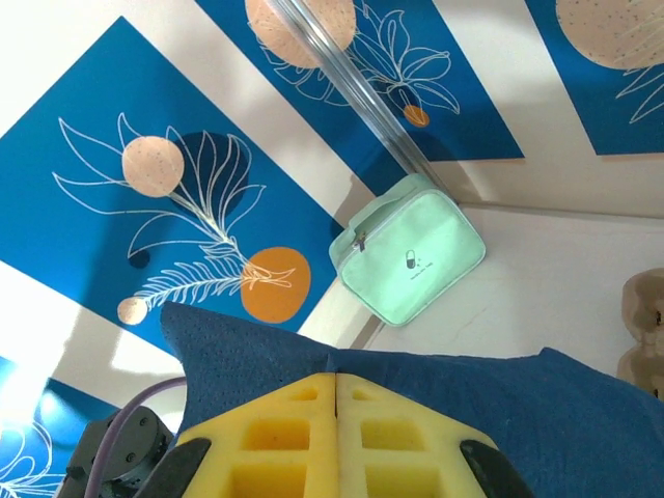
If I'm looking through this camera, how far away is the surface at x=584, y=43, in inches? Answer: Estimated at 19.7 inches.
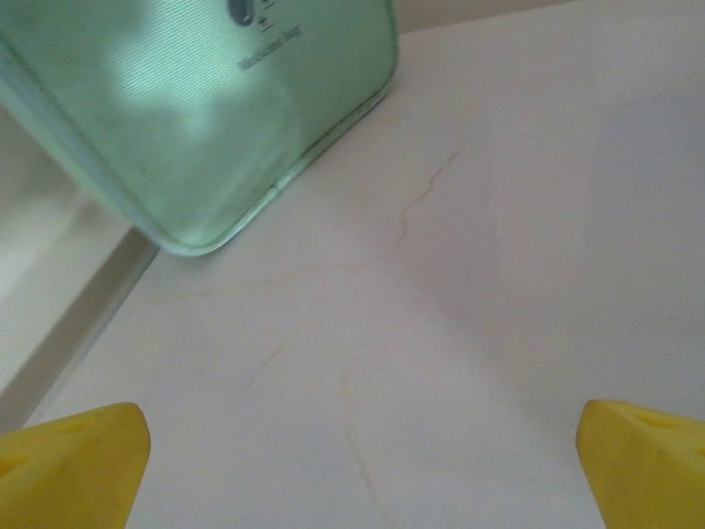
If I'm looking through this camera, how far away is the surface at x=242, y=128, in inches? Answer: Estimated at 10.7 inches.
